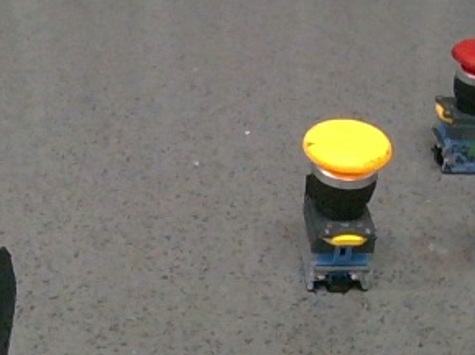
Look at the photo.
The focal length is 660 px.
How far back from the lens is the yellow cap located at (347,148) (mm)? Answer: Looks like 282 mm.
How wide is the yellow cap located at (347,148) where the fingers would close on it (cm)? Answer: About 3.8 cm across.
